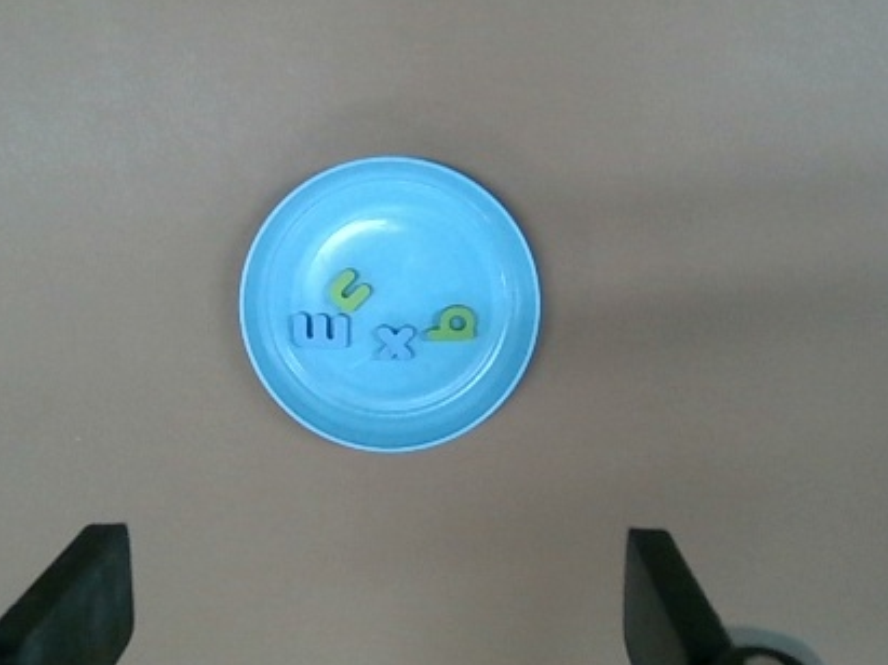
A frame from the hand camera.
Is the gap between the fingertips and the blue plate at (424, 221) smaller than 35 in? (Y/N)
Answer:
Y
